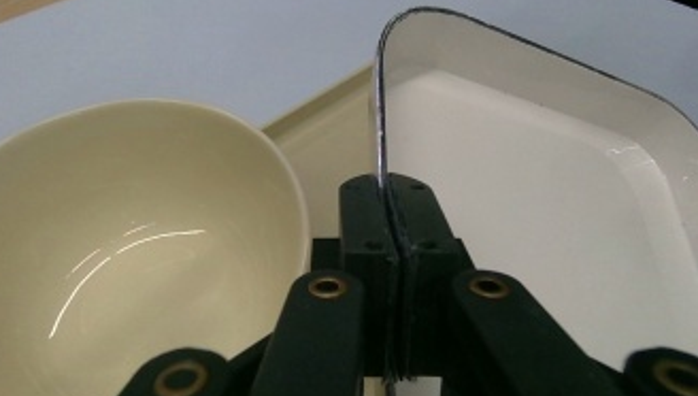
Q: Find the depth of pixel <486, 9>.
A: 33.8 cm
Q: Is the distance from the camera to pixel <9, 120> smaller than the distance from the camera to pixel <258, 273>?
A: no
Q: From where this photo was taken, how far away is pixel <301, 228>?
A: 14.1 cm
Q: How far apart are pixel <258, 273> and pixel <688, 311> in real space, point to point?
A: 17.9 cm
Q: How far back from the lens is pixel <305, 62>?
A: 29.4 cm
